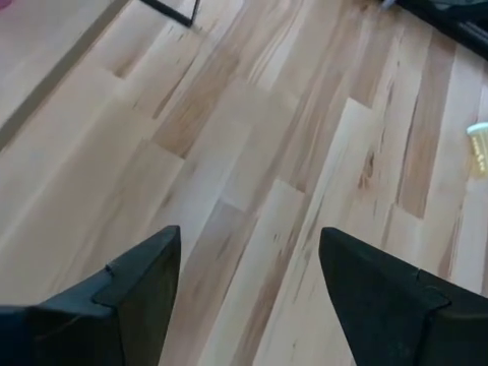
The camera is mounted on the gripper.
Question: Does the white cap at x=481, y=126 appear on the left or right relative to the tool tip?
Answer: right

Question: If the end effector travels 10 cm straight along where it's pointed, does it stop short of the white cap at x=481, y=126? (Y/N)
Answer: Y

